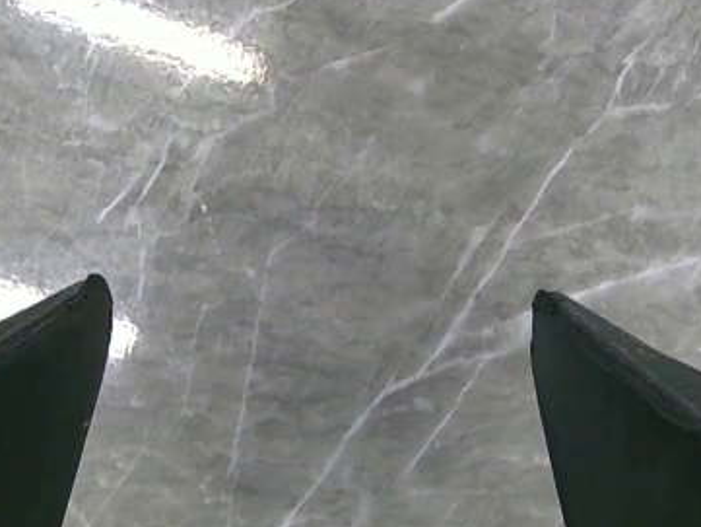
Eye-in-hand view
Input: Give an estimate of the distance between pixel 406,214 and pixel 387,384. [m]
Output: Approximately 0.070 meters
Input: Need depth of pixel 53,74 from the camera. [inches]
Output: Approximately 10.7 inches
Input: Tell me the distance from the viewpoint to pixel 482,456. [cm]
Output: Approximately 32.8 centimeters
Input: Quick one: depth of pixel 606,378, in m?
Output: Approximately 0.108 meters
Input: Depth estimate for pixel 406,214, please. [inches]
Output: Approximately 12.0 inches
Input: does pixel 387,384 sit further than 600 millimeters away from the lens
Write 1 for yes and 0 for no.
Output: 0
